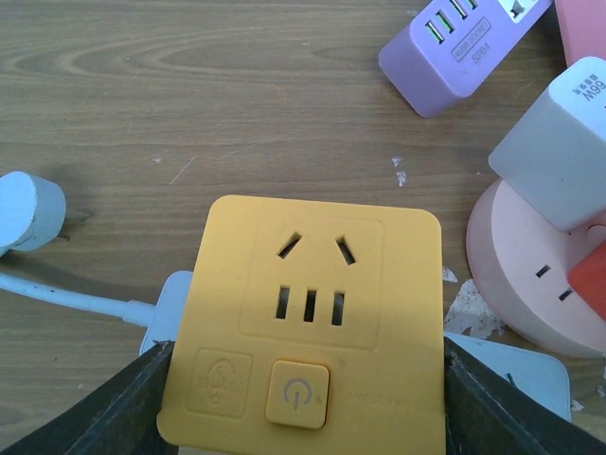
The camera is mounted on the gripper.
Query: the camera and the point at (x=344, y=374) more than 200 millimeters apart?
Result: no
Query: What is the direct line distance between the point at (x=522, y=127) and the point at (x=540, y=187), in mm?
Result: My estimate is 28 millimeters.
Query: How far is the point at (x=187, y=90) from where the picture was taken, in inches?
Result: I'd estimate 9.0 inches.
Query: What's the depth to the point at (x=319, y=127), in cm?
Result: It's 21.8 centimeters away.
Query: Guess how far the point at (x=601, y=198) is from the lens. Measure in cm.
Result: The point at (x=601, y=198) sits about 13.7 centimeters away.
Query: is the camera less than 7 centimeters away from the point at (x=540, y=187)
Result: no
